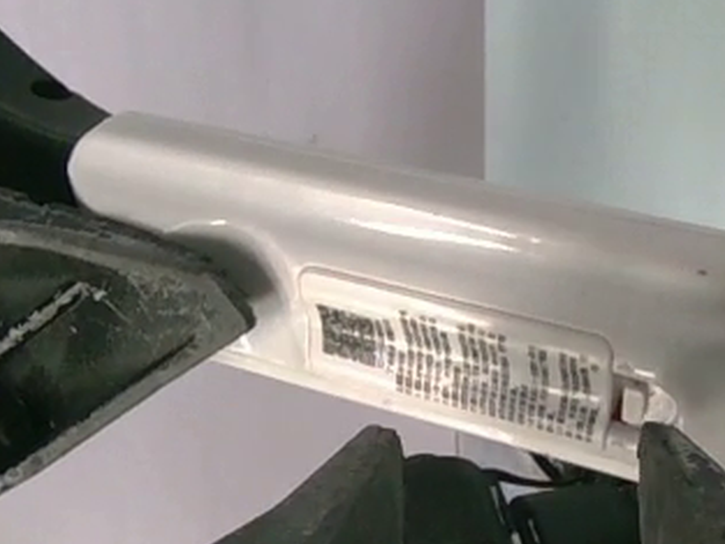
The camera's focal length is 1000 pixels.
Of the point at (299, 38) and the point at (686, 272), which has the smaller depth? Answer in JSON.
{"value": "point at (686, 272)"}

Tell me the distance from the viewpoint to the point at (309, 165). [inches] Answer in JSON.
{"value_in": 6.9}

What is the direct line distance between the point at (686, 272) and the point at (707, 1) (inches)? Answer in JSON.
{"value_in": 11.8}

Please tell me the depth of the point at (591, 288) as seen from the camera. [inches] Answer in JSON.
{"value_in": 5.8}

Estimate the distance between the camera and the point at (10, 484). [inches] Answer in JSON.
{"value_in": 8.4}

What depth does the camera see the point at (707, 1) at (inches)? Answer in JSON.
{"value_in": 15.9}

